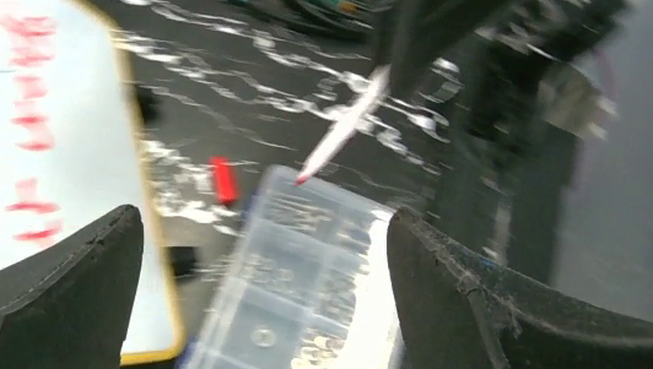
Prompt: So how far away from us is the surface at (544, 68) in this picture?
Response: 0.536m

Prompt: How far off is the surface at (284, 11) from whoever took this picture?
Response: 0.543m

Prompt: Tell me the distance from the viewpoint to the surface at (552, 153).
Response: 0.546m

